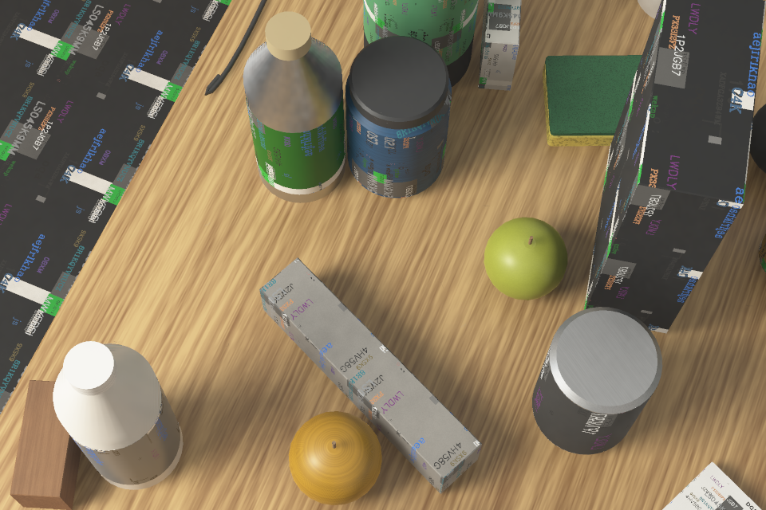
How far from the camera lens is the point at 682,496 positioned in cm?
92.7

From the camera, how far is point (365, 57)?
93.7 cm

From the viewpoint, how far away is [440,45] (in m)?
1.00

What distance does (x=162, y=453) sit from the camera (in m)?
0.90

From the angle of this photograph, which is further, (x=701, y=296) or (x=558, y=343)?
(x=701, y=296)

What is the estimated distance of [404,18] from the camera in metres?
0.97

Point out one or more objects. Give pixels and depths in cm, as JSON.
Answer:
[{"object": "bottle", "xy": [118, 414], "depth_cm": 81.4}, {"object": "box", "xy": [370, 375], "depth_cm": 92.7}]

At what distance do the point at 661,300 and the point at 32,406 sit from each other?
0.45 metres

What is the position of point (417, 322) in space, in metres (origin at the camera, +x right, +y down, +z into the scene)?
(0.026, 0.050, 0.990)

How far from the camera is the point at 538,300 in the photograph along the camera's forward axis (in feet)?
3.27

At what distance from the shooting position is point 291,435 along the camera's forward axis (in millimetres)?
954

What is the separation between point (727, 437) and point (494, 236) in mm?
222

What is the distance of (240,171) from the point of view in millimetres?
1039

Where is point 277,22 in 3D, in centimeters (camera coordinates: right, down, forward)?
(-6.9, -15.3, 87.1)

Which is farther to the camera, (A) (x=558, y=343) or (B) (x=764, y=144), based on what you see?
(B) (x=764, y=144)

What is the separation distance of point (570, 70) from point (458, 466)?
0.34m

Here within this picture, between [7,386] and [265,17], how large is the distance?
91.7 cm

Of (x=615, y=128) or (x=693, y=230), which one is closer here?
(x=693, y=230)
